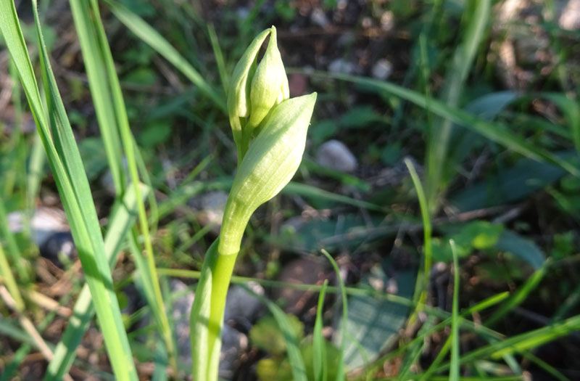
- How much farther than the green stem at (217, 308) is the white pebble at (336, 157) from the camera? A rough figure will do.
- About 150 millimeters.
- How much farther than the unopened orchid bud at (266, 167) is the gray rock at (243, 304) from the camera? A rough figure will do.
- About 108 millimeters.
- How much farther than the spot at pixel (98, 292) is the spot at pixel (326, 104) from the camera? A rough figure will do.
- About 192 millimeters.
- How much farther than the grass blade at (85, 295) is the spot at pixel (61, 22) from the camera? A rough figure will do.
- About 181 millimeters.
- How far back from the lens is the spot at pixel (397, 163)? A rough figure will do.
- About 308 millimeters.
